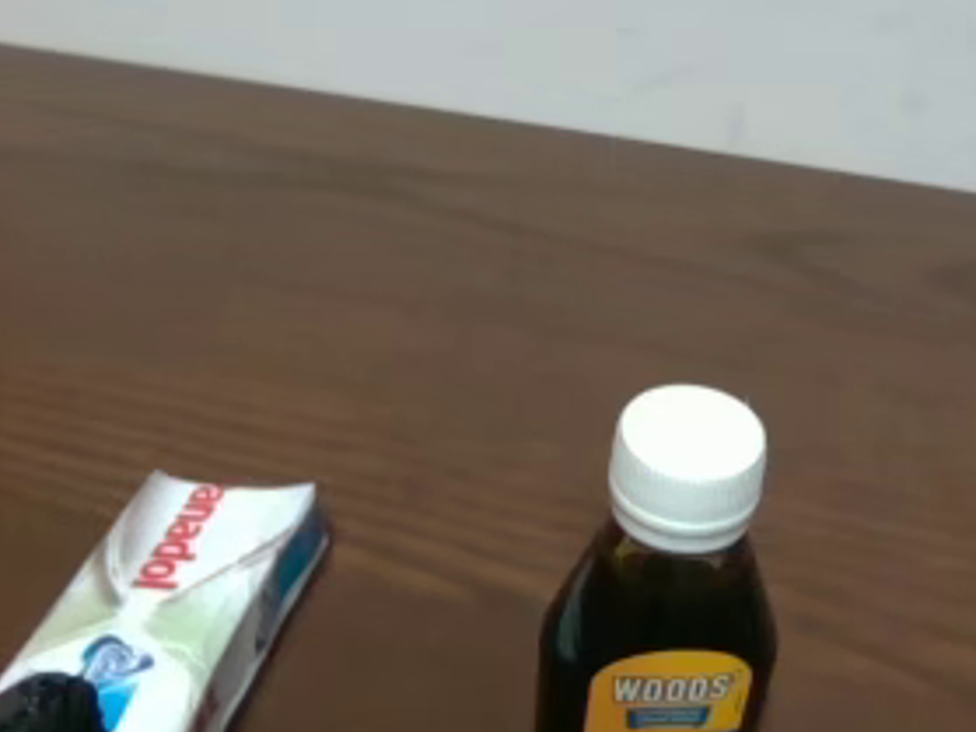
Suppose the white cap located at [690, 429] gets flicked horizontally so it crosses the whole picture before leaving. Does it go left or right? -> left
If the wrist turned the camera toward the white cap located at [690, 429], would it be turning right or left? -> right
